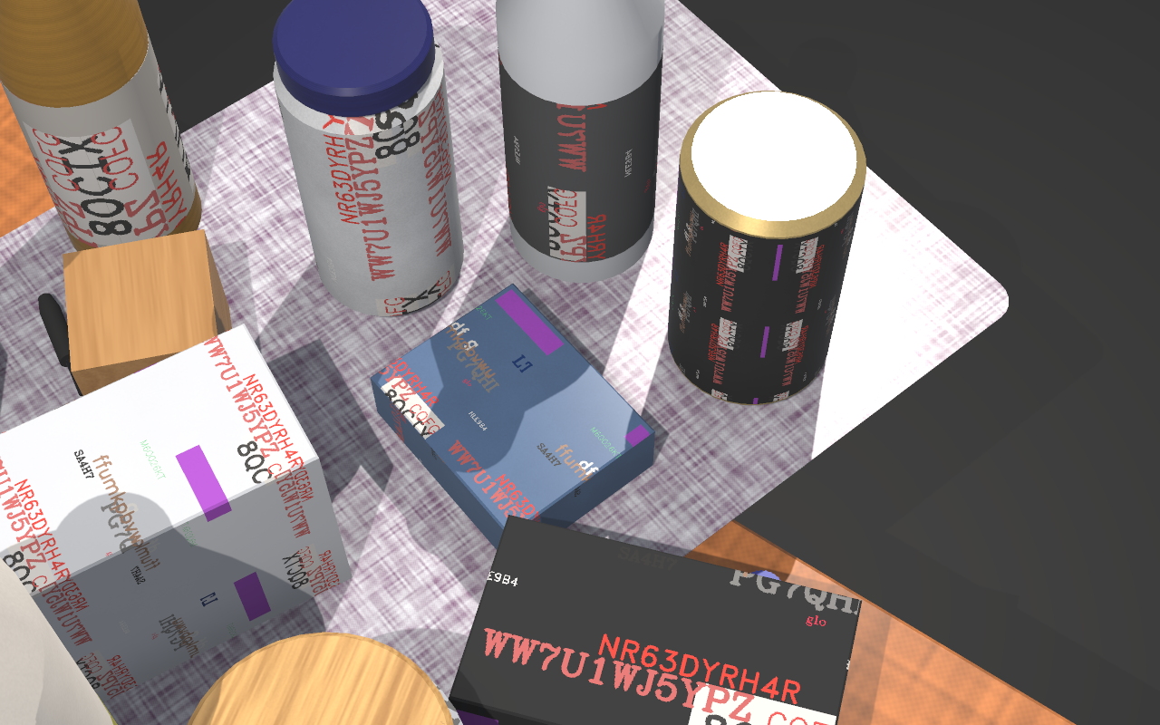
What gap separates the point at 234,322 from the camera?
716 millimetres

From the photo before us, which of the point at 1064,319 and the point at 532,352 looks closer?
the point at 532,352

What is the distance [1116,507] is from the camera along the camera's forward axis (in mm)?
1425

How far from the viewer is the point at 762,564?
65.7cm

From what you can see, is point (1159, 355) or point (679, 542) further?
point (1159, 355)

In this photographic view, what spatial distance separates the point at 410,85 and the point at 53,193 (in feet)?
0.598

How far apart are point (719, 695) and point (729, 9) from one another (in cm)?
126.0

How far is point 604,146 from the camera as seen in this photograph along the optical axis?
25.60 inches

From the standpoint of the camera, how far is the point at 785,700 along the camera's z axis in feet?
1.806

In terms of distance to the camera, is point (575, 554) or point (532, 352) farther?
point (532, 352)

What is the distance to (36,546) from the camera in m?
0.556

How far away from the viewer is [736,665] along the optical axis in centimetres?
55.7

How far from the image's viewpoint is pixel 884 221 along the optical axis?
0.741 meters

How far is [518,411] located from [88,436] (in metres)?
0.164

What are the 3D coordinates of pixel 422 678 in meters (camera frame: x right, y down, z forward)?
(-0.047, 0.094, 0.513)

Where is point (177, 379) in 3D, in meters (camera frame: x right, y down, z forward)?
(-0.138, 0.006, 0.589)

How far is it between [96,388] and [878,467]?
909 millimetres
